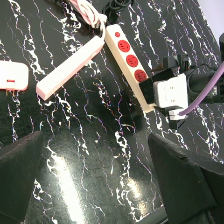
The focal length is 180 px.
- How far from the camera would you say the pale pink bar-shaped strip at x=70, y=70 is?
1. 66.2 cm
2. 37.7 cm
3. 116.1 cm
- 2
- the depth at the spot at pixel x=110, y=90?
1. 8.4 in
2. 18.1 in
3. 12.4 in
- 2
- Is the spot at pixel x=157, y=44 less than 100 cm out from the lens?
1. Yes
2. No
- 1
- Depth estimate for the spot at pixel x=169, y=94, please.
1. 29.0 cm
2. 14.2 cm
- 1
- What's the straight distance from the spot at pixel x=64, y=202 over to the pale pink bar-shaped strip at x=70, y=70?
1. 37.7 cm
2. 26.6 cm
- 2
